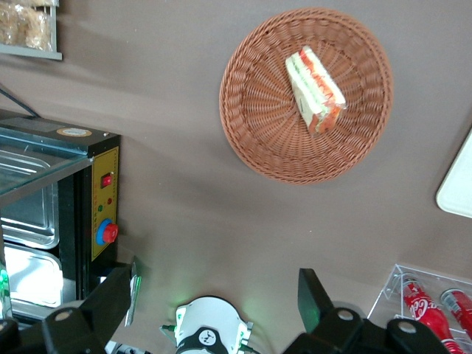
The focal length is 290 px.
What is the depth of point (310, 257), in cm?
65.9
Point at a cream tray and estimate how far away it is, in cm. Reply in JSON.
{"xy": [459, 184], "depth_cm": 56.1}
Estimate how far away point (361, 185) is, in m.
0.59
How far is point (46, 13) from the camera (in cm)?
53.1
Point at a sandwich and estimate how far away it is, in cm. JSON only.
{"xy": [314, 90], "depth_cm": 43.9}
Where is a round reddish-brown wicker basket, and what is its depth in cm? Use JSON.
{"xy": [258, 125], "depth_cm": 55.6}
